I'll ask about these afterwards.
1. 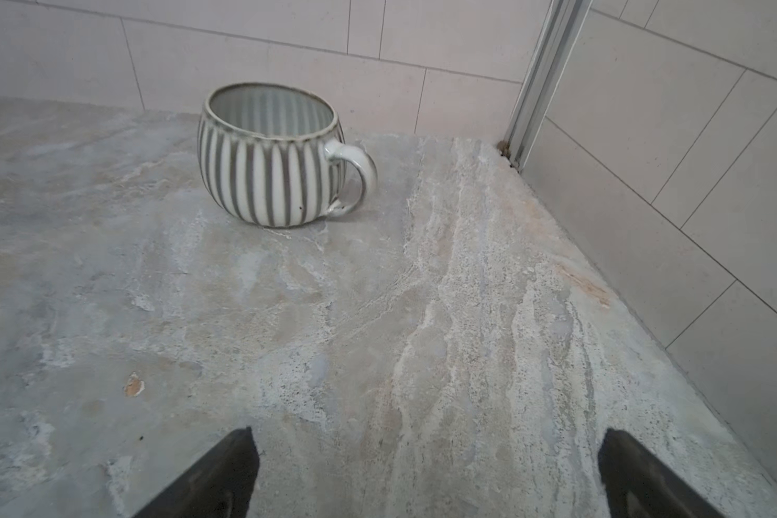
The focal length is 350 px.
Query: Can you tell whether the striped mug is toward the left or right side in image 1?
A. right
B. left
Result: B. left
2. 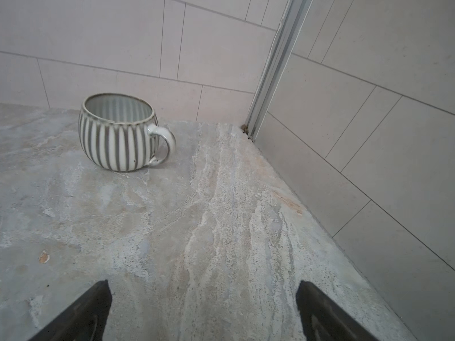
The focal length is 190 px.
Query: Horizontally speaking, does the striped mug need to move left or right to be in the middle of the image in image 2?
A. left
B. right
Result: B. right
